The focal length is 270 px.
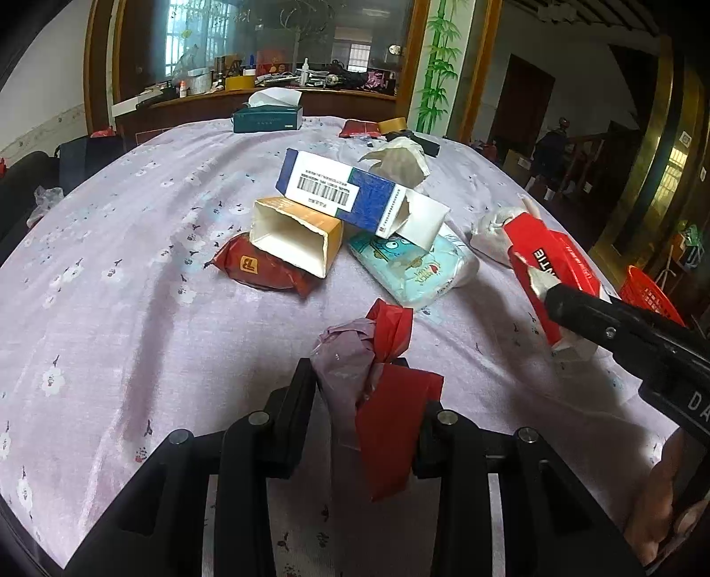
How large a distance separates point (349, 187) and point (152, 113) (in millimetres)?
1154

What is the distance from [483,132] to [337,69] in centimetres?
403.9

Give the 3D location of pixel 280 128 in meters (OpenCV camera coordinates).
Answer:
(-0.154, -0.354, 0.487)

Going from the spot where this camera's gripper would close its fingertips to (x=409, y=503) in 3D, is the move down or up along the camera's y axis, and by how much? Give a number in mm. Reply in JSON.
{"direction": "down", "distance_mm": 57}

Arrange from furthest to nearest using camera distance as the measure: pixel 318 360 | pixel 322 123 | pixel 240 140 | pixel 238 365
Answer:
pixel 322 123
pixel 240 140
pixel 238 365
pixel 318 360

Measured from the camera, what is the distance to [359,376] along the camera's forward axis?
0.303 feet

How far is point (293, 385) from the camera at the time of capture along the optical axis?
9.5cm

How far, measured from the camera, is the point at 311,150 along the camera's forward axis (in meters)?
0.399

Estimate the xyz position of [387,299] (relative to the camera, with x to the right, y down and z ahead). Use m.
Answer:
(0.023, 0.003, 0.181)

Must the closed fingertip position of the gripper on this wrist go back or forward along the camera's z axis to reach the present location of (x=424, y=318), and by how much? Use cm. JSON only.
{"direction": "forward", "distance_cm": 4.3}

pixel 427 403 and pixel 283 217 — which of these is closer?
pixel 427 403

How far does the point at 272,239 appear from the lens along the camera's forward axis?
141mm

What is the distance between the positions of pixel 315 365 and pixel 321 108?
91.7 cm

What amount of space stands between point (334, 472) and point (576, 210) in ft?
10.435

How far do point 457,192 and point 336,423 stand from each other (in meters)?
0.358

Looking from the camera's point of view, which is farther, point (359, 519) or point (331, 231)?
point (331, 231)

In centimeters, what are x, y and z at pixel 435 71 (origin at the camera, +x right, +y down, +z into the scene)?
(32.1, -86.5, 75.5)

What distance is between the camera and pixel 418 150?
7.23 inches

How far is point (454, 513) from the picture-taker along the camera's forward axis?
43 millimetres

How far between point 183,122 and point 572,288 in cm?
116.8

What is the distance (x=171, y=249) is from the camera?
0.548 ft

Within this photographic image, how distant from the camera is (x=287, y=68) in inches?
29.77

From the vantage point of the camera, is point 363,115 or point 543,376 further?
point 363,115

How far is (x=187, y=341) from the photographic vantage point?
0.445 feet

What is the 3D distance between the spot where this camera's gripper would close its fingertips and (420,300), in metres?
0.064

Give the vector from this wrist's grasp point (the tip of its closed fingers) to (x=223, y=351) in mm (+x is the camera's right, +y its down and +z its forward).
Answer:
(-71, -4, 6)

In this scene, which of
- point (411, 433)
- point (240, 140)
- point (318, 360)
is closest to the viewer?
point (411, 433)
